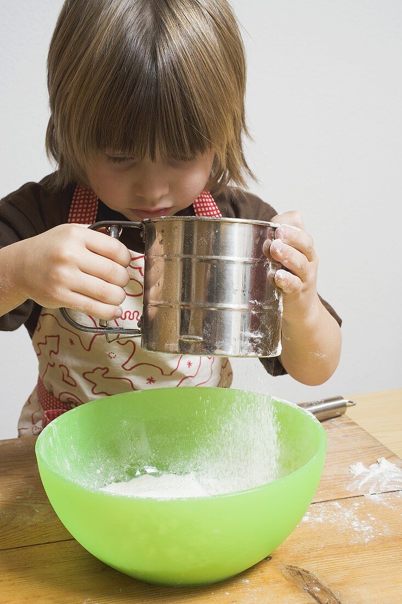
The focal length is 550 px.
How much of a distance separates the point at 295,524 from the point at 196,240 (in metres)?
0.24

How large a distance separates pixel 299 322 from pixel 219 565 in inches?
14.5

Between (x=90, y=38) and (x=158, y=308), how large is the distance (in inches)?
14.0

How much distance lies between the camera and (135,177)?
67 cm

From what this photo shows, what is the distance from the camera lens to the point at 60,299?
54 centimetres

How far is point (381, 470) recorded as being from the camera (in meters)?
0.63

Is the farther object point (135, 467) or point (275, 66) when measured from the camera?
point (275, 66)

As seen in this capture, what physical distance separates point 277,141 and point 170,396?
3.82 feet

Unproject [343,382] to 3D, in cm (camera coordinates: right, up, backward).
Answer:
(48, -27, -188)

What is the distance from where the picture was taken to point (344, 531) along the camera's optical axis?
51 centimetres

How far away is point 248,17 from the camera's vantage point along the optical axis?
1484 mm

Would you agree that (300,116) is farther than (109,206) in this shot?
Yes

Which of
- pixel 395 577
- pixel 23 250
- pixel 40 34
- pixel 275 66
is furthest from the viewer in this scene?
pixel 275 66

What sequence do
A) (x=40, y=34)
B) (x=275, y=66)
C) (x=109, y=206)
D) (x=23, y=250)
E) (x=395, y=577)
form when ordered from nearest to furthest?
(x=395, y=577) < (x=23, y=250) < (x=109, y=206) < (x=40, y=34) < (x=275, y=66)

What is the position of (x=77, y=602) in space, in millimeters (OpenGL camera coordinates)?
(-94, -229, -421)

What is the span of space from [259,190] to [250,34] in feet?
1.37

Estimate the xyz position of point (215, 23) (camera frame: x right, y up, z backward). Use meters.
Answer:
(0.02, 0.34, -0.67)

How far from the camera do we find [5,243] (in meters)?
0.79

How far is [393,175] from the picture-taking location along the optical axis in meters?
1.78

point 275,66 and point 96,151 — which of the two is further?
point 275,66

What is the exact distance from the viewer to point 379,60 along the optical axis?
1.66 metres

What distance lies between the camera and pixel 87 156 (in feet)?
2.23

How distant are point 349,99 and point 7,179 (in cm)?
102
